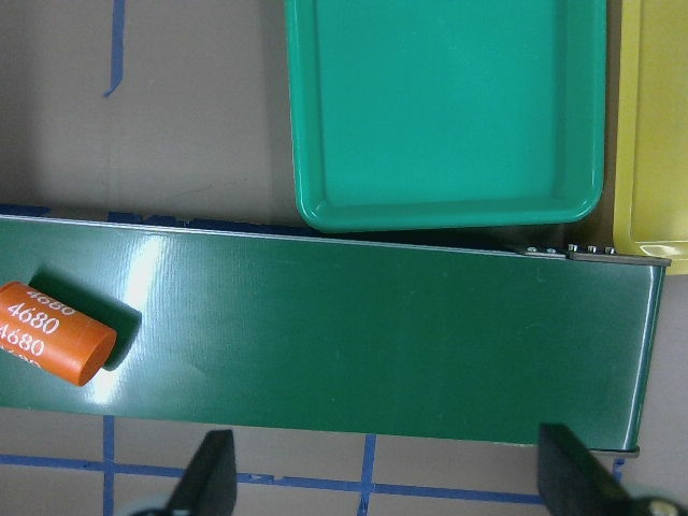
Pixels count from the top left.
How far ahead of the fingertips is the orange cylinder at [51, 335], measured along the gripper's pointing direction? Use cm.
19.5 centimetres
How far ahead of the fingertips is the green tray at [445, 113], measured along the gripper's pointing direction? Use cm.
28.0 centimetres
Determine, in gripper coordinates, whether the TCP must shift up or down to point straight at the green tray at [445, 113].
up
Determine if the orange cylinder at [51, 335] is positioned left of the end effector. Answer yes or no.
yes
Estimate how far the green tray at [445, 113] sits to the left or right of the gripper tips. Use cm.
7.1 centimetres right
